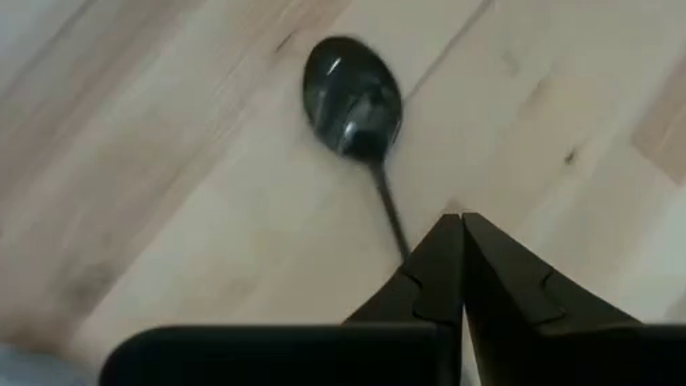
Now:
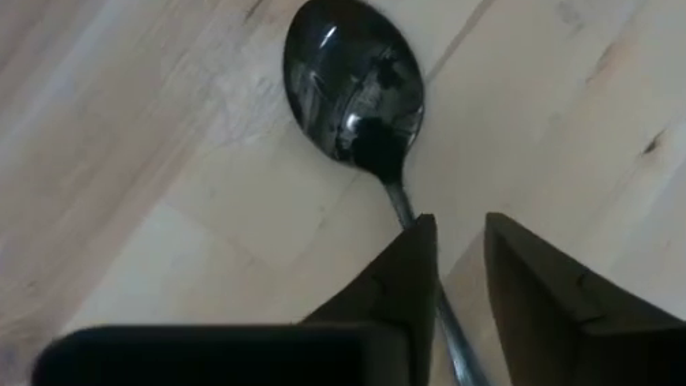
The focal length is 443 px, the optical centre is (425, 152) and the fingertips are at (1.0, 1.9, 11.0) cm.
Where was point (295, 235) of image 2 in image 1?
[303, 209]
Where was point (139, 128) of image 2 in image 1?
[191, 129]
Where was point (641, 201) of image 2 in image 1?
[563, 198]
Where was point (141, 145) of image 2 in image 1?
[191, 141]
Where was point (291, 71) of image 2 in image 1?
[307, 90]
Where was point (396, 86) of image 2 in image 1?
[382, 104]
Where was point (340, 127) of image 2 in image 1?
[341, 131]
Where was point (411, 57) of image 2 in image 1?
[393, 83]
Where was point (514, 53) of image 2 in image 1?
[470, 85]
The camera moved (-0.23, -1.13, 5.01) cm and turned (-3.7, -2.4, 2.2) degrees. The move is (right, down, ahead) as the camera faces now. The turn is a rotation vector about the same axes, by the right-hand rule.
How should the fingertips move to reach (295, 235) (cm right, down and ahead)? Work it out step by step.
Match in image 1: (303, 209)
Lens distortion: small
Corrected for the turn = (303, 209) rotated by (3.7, 2.4, -2.2) degrees = (325, 184)
Shift in y = 184 − 235 = -51 px
Pixels from centre = 184 − 152 = 32 px
Depth = (focal length × move down − pixels from centre × move ahead) / shift = (443 × (-1.13) − 32 × 5.01) / (-51) = (-500.59 − 160.32) / (-51) = -660.91 / (-51) = 13.0 cm
Right of the camera = (x − centre x) × depth / focal length = (295 − 425) × 13.0 / 443 = -3.8 cm
Down from the camera = (y − centre y) × depth / focal length = (235 − 152) × 13.0 / 443 = 2.4 cm
From the fingertips = (right, down, depth) − fingertips = (-3.8, 2.4, 13.0) − (1.0, 1.9, 11.0) = (-4.8, 0.5, 2.0) cm
Would closing now pinch that exact spot? no
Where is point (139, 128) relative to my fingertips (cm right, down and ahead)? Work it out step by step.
Match in image 1: (191, 129)
Lens distortion: small
Corrected for the turn = (191, 129) rotated by (3.7, 2.4, -2.2) degrees = (212, 109)
Shift in x = 212 − 139 = 73 px
Pixels from centre = 212 − 425 = -213 px
Depth = (focal length × move right − pixels from centre × move ahead) / shift = (443 × (-0.23) − (-213) × 5.01) / 73 = (-101.89 − (-1067.13)) / 73 = 965.24 / 73 = 13.2 cm
Right of the camera = (x − centre x) × depth / focal length = (139 − 425) × 13.2 / 443 = -8.5 cm
Down from the camera = (y − centre y) × depth / focal length = (128 − 152) × 13.2 / 443 = -0.7 cm
From the fingertips = (right, down, depth) − fingertips = (-8.5, -0.7, 13.2) − (1.0, 1.9, 11.0) = (-9.5, -2.6, 2.2) cm
Would closing now pinch that exact spot? no
